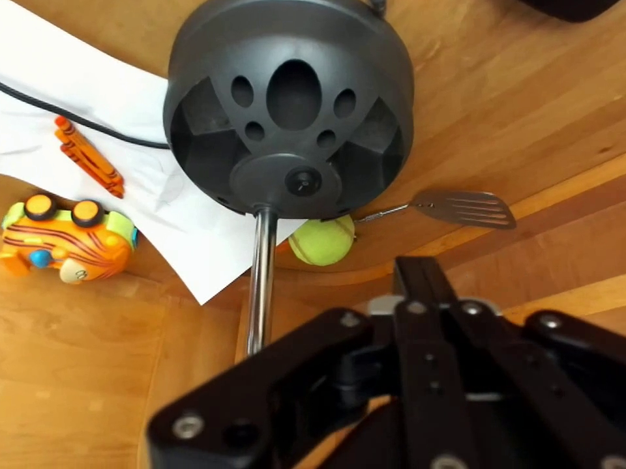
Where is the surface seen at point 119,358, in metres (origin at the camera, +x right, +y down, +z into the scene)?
(-0.240, 0.154, 0.599)

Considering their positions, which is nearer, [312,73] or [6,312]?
[312,73]

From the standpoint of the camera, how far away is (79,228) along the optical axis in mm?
481

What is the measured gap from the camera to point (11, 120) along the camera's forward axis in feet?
1.27

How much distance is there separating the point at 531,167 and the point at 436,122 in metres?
0.11

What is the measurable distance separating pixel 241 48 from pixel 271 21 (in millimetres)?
23

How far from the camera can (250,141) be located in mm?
272

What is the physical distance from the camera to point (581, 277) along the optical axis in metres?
0.42

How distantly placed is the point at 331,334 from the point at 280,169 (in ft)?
0.60

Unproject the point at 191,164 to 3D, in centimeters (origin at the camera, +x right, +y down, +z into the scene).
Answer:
(-8.5, -4.9, 34.0)

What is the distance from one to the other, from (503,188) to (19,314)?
534mm

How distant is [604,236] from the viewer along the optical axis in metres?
0.42

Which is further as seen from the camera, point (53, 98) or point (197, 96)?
point (53, 98)

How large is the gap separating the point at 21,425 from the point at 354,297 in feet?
1.31

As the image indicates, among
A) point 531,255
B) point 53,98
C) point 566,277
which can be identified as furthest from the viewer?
point 531,255

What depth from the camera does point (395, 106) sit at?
28.1cm

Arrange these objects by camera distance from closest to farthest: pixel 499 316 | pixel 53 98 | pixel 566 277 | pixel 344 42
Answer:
1. pixel 499 316
2. pixel 344 42
3. pixel 53 98
4. pixel 566 277

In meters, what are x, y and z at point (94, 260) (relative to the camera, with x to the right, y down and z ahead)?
(-0.219, 0.027, 0.486)

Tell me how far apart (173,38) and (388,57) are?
0.14 meters

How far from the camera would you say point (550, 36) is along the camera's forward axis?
0.30 m

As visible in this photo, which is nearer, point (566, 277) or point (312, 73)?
point (312, 73)

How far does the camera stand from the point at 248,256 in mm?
488

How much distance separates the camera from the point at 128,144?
398 millimetres
